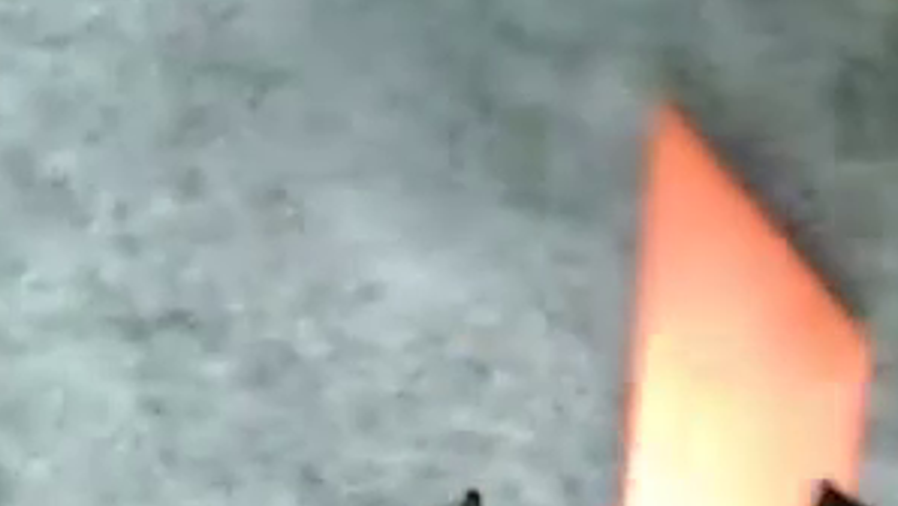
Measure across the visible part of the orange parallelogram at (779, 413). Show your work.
True size ≈ 2.7 cm
Edge pixels: (628, 401), (862, 421)
Apparent size = √((862 − 628)² + (421 − 401)²) = 235 px
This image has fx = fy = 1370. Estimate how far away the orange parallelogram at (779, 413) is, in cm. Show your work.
Depth = focal length × true size ÷ apparent size = 1370 × 2.7 ÷ 235 = 15.7 cm
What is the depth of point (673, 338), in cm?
15.2
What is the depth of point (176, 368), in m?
0.156
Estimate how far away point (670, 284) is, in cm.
15.1
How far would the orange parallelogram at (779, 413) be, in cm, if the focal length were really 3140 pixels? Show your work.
Depth = focal length × true size ÷ apparent size = 3140 × 2.7 ÷ 235 = 36.1 cm
